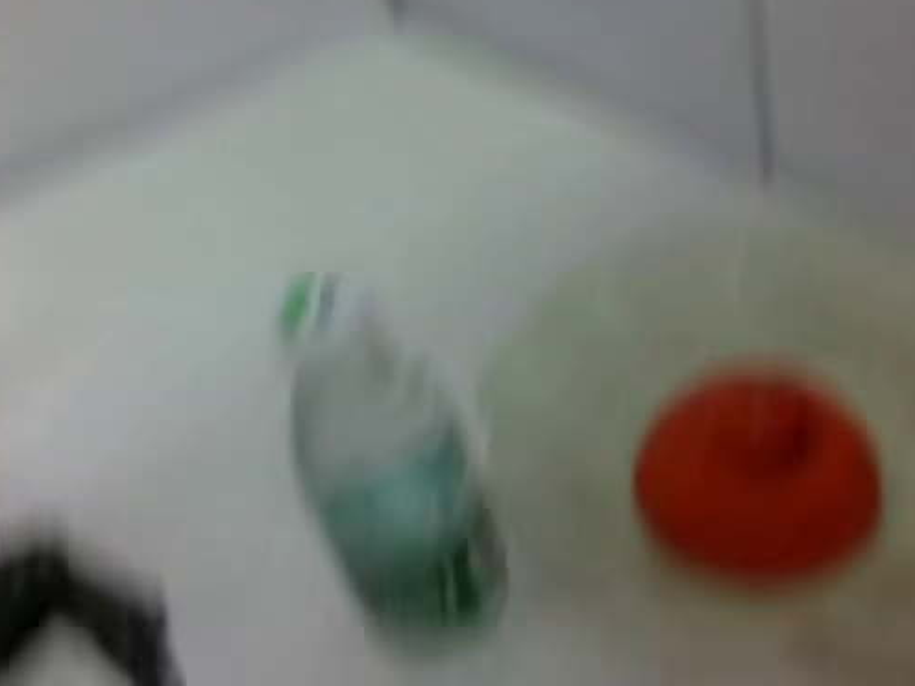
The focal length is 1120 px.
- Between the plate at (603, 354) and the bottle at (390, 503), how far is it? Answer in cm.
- Looks like 17.0 centimetres.
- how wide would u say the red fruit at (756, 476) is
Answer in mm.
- About 85 millimetres, judging by the image.
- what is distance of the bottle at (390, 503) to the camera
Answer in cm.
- Roughly 35.4 centimetres from the viewpoint.
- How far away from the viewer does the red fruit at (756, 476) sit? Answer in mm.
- About 387 millimetres from the camera.
